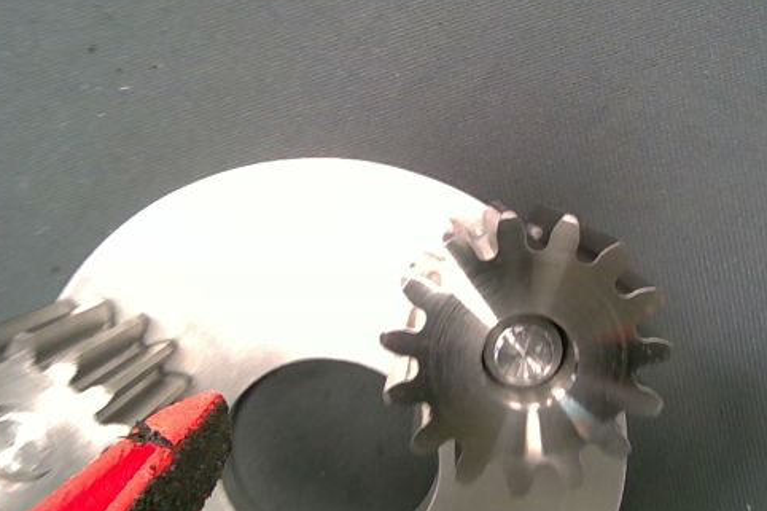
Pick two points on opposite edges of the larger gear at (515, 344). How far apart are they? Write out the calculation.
True size ≈ 4.5 cm
Edge pixels: (413, 273), (623, 420)
Size in pixels = √((623 − 413)² + (420 − 273)²) = 256 px
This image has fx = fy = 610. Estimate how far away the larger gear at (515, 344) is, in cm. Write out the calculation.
Depth = focal length × true size / size in pixels = 610 × 4.5 / 256 = 10.7 cm
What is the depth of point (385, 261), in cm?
13.4
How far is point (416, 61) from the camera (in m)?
0.14
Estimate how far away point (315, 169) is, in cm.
13.0
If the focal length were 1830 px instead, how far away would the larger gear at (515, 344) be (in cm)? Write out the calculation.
Depth = focal length × true size / size in pixels = 1830 × 4.5 / 256 = 32.2 cm
